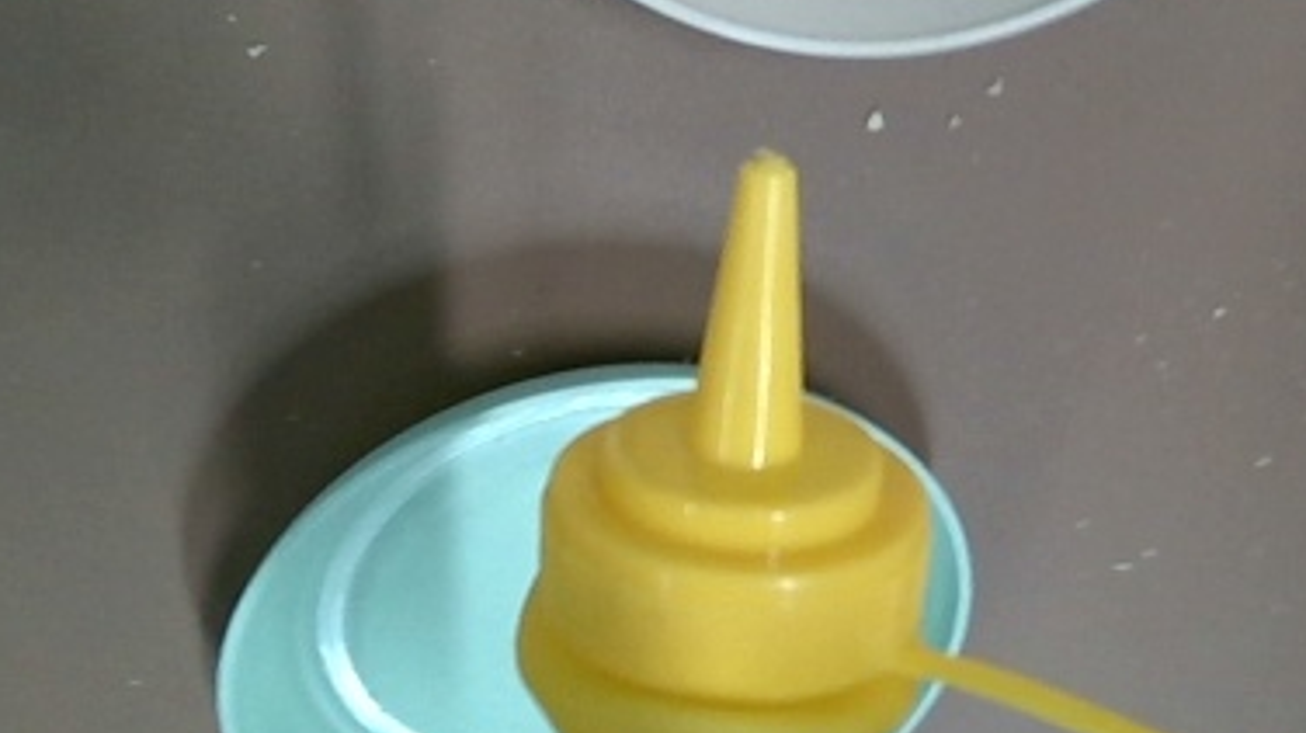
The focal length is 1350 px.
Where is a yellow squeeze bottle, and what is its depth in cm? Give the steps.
Pixel: (724, 602)
Opposite edges: (529, 598), (901, 671)
Apparent size = sqrt((901 - 529)**2 + (671 - 598)**2) = 379 px
Physical size ~ 3.5 cm
Depth = focal length * physical size / apparent size = 1350 * 3.5 / 379 = 12.5 cm
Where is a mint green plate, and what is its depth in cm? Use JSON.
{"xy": [387, 731], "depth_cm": 37.1}
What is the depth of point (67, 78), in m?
0.26
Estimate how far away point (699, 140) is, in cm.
30.5
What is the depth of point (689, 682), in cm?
11.6
